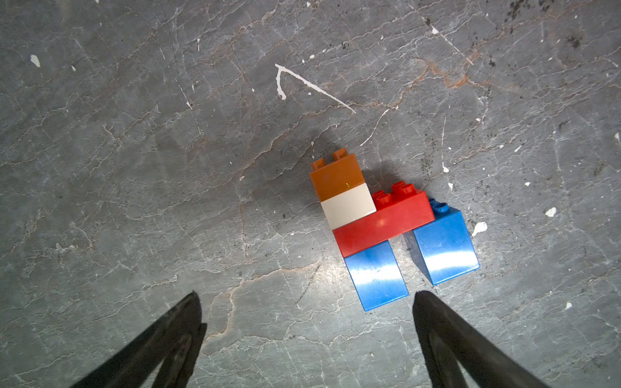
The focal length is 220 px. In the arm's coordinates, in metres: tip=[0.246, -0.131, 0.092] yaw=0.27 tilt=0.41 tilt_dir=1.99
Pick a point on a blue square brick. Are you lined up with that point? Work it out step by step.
Blue square brick: pixel (443, 237)
Going straight down, the gripper lands at: (316, 247)
Gap right in the picture ≈ 0.080 m
Gap up in the picture ≈ 0.017 m
Picture right, in the arm's axes = (cos(yaw), sin(yaw)) = (cos(0.27), sin(0.27)) = (0.964, 0.267)
Picture up, in the arm's axes = (-sin(yaw), cos(yaw)) = (-0.267, 0.964)
Move = gap right × picture right + gap up × picture up = 0.080 × (0.964, 0.267) + 0.017 × (-0.267, 0.964) = (0.073, 0.038) m
New position = tip + move = (0.246, -0.131) + (0.073, 0.038) = (0.319, -0.093) m
Distance to move = √(0.073² + 0.038²) = 0.082 m
Lined up (within 0.02 m)? 0.082 ≥ 0.02, so no
